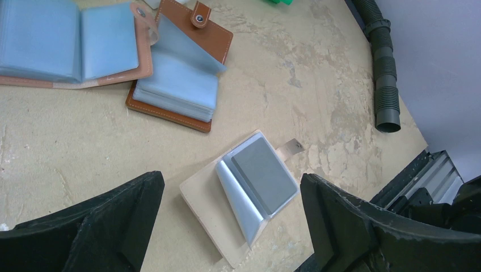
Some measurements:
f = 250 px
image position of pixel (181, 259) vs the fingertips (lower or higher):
Lower.
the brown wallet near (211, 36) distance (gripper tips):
25.2 cm.
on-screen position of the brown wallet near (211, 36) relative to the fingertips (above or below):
Above.
